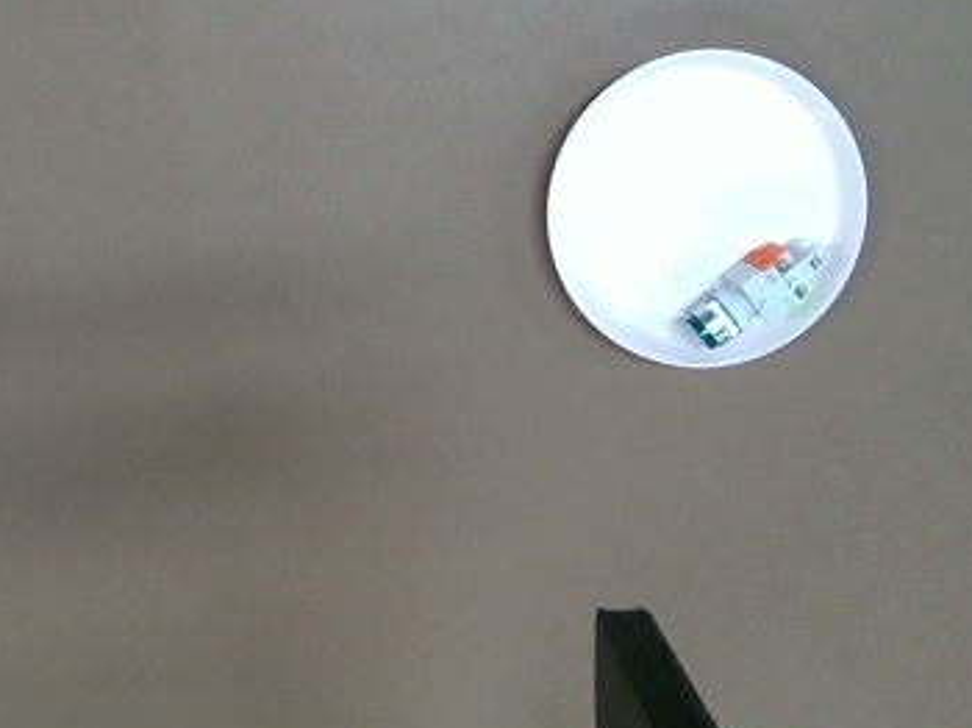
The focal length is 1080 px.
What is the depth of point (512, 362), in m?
0.649
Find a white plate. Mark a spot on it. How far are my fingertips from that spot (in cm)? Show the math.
Where the fingertips would meet: at (279, 631), depth ≈ 16.4 cm
White plate: at (712, 154), depth ≈ 62.9 cm
Ahead = object depth − fingertip depth = 62.9 − 16.4 = 46.5 cm
Right of the fingertips ≈ 22.3 cm
Down from the fingertips ≈ -11.0 cm
Total distance = √(ahead² + right² + down²) = √(46.5² + 22.3² + (-11.0)²) = 52.7 cm
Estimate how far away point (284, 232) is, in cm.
64.1
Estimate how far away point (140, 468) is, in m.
0.661
